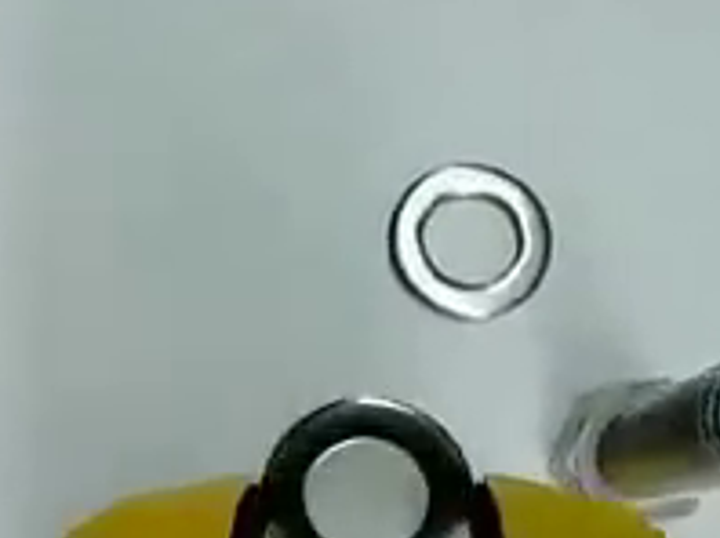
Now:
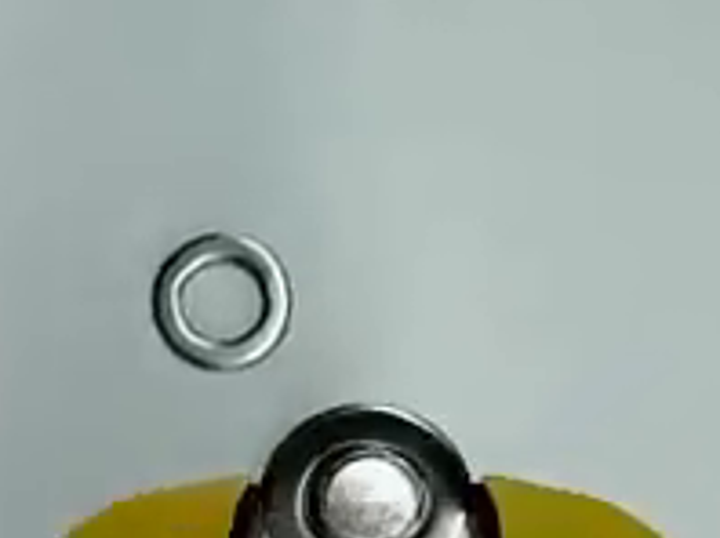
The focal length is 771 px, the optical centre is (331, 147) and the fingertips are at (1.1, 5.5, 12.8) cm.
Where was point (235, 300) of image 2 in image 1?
[485, 240]
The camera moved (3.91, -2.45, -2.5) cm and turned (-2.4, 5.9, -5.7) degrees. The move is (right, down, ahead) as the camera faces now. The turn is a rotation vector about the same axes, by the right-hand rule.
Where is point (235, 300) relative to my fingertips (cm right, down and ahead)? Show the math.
Same point in image 1: (485, 240)
Lens distortion: small
Corrected for the turn = (485, 240) rotated by (2.4, -5.9, 5.7) degrees = (395, 217)
Parallax in x = 395 − 235 = 160 px
Pixels from centre = 395 − 331 = 64 px
Depth = (focal length × move right − pixels from centre × move ahead) ÷ parallax = (771 × 3.91 − 64 × (-2.5)) ÷ 160 = (3014.61 − (-160)) ÷ 160 = 3174.61 ÷ 160 = 19.8 cm
Right of the camera = (x − centre x) × depth ÷ focal length = (235 − 331) × 19.8 ÷ 771 = -2.5 cm
Down from the camera = (y − centre y) × depth ÷ focal length = (300 − 147) × 19.8 ÷ 771 = 3.9 cm
From the fingertips = (right, down, depth) − fingertips = (-2.5, 3.9, 19.8) − (1.1, 5.5, 12.8) = (-3.6, -1.6, 7.0) cm
Between the fingers? no
